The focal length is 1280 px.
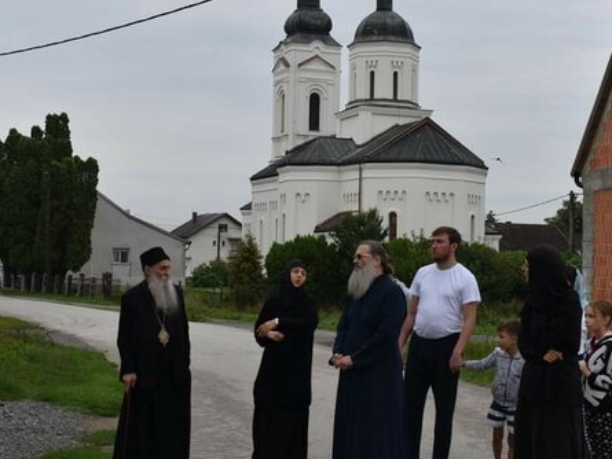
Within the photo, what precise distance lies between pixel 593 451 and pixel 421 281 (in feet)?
8.17

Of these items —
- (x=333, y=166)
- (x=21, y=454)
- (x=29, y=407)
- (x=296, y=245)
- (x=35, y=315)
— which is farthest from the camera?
(x=333, y=166)

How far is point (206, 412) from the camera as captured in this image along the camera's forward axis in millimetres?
14627

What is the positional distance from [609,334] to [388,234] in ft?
205

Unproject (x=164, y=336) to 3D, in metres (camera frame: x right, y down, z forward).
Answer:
(-1.08, 0.81, 9.79)

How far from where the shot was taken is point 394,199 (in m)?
74.3

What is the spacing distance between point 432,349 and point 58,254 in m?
52.7

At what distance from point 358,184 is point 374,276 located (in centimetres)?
6691

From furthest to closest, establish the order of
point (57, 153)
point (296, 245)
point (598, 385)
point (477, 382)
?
point (57, 153) → point (296, 245) → point (477, 382) → point (598, 385)

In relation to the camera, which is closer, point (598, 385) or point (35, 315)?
point (598, 385)

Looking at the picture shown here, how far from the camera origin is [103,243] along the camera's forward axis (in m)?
75.7

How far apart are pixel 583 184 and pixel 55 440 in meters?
12.5

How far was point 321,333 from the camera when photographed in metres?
33.1

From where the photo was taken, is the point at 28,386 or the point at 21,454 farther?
the point at 28,386

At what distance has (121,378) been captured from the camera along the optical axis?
9802 mm

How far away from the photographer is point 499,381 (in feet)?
32.8

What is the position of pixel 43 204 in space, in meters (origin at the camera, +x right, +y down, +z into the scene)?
(-12.34, -1.19, 60.65)

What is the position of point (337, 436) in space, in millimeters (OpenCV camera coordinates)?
(232, 1516, 9373)

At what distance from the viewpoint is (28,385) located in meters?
16.5

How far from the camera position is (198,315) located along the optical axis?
136 feet

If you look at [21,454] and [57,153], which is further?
[57,153]

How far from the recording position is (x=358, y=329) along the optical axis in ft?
31.1

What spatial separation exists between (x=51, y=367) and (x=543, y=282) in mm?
12481
